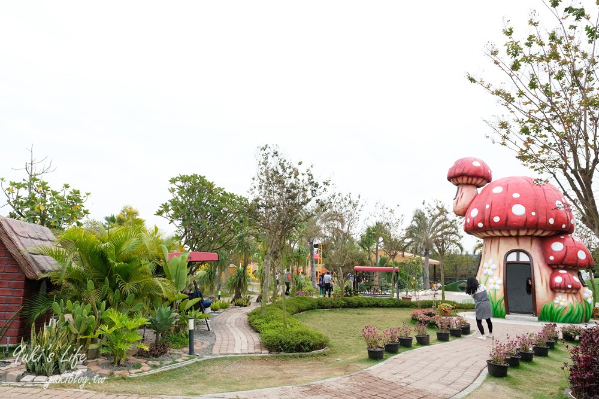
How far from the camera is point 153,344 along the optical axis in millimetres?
8336

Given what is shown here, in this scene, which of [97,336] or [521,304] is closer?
[97,336]

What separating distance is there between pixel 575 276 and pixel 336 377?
13162mm

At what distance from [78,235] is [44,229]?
2789 millimetres

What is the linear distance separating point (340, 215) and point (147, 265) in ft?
54.2

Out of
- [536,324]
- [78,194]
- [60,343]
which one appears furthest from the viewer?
[536,324]

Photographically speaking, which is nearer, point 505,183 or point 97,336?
point 97,336

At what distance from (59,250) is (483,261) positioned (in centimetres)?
1496

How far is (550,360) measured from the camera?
884cm

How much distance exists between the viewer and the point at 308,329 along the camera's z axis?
10.1 metres

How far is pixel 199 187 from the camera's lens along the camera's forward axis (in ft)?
47.0

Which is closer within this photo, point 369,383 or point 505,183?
point 369,383

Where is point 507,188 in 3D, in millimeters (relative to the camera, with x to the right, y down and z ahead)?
(7981, -415, 15984)

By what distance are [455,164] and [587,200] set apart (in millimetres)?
10736

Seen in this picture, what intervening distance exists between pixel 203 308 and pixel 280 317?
2.52 m

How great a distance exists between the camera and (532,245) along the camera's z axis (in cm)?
1568

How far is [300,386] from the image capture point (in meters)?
6.06

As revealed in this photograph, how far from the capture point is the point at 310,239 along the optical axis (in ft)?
111

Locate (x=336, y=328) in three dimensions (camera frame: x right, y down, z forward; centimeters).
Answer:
(120, 421, 1352)

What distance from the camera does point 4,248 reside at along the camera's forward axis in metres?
7.92

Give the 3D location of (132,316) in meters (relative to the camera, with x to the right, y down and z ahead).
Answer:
(-3.42, 2.39, 8.49)

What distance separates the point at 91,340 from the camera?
762cm

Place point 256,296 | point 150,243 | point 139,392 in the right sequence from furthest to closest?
point 256,296, point 150,243, point 139,392
